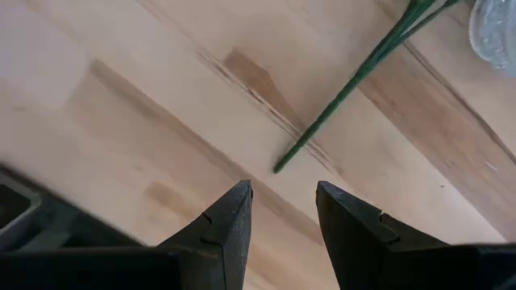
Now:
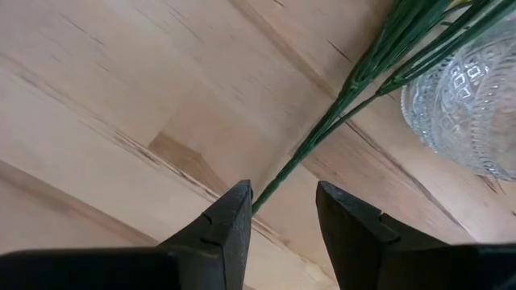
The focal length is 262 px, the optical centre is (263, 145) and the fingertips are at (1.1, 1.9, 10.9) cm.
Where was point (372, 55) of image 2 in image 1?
out of view
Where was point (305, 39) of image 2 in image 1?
out of view
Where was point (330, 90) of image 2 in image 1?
[391, 12]
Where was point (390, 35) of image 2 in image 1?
out of view
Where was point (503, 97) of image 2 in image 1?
out of view
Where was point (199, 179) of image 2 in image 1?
[265, 97]
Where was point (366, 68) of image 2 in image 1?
out of view
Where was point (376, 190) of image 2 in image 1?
[437, 126]
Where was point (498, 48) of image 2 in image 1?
out of view
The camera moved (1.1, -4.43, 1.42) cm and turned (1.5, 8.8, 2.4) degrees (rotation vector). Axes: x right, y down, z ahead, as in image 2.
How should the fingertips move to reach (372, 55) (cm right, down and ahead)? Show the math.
Match in image 1: out of view, so can't triangulate
Depth by eye ~ 14.1 cm
Right of the camera = (x - centre x) * depth / focal length = (372 - 263) * 14.1 / 262 = 5.9 cm
Down from the camera = (y - centre y) * depth / focal length = (55 - 145) * 14.1 / 262 = -4.8 cm
From the fingertips = (right, down, depth) - fingertips = (5.9, -4.8, 14.1) - (1.1, 1.9, 10.9) = (4.8, -6.7, 3.2) cm
Would the fingertips close on that exact spot? no
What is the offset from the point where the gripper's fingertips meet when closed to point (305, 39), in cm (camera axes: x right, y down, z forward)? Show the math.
Match in image 1: out of view, so can't triangulate
Depth by eye ~ 13.7 cm
Right of the camera = (x - centre x) * depth / focal length = (305 - 263) * 13.7 / 262 = 2.2 cm
Down from the camera = (y - centre y) * depth / focal length = (39 - 145) * 13.7 / 262 = -5.5 cm
From the fingertips = (right, down, depth) - fingertips = (2.2, -5.5, 13.7) - (1.1, 1.9, 10.9) = (1.1, -7.4, 2.8) cm
Would the fingertips close on that exact spot? no
